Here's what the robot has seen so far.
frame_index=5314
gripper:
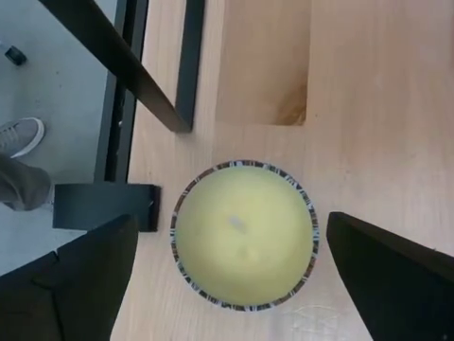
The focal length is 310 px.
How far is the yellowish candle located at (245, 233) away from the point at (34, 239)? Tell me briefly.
Somewhere around 44.4 inches.
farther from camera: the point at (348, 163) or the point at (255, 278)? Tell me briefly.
The point at (348, 163), it's more distant.
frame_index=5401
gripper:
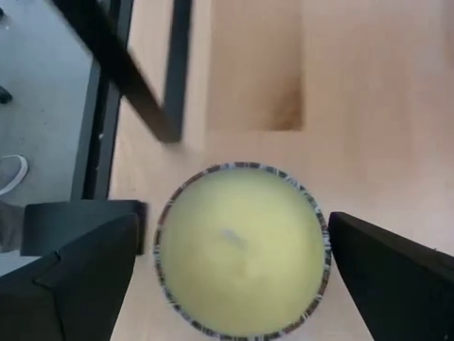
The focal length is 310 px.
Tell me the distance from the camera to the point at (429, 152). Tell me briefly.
It's about 5.6 inches away.
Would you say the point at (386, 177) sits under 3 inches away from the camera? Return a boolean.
false
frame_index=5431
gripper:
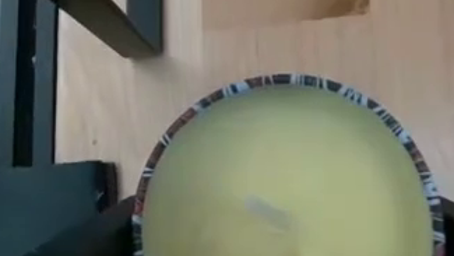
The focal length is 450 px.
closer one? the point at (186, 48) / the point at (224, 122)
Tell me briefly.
The nearer one is the point at (224, 122).
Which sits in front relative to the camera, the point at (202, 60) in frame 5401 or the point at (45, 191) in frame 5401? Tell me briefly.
It's the point at (202, 60) in frame 5401.
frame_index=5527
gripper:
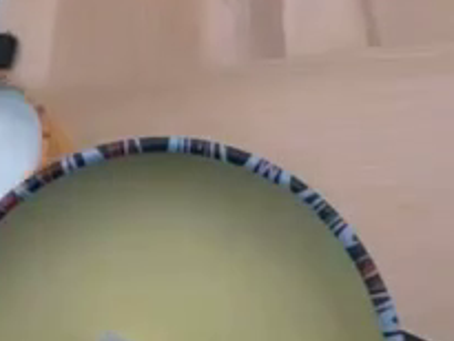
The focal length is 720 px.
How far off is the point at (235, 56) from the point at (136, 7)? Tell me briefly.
Around 3.1 inches, point to point.
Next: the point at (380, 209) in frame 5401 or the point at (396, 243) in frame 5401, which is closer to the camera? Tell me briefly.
Looks like the point at (396, 243) in frame 5401.
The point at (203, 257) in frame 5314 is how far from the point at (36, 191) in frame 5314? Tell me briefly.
Around 38.3 inches, point to point.
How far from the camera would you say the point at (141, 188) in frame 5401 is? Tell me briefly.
Roughly 5.7 inches.
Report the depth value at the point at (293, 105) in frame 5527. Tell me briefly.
Its depth is about 8.0 inches.
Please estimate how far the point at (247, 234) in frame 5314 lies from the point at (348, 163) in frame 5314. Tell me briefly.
That's roughly 2.6 inches.
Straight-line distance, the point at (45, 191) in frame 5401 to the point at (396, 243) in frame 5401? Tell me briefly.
About 44.7 inches, straight-line.
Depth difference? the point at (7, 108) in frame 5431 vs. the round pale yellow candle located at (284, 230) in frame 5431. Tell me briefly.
2.1 inches, approximately.
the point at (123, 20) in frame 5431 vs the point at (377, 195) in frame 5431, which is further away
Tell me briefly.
The farther one is the point at (123, 20) in frame 5431.
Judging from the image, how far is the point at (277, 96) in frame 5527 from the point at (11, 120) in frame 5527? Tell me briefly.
approx 2.9 inches
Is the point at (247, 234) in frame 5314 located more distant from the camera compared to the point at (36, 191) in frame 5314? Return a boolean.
false
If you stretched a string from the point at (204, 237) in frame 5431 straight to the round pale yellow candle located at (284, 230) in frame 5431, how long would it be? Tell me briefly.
Roughly 0.6 inches in a straight line.
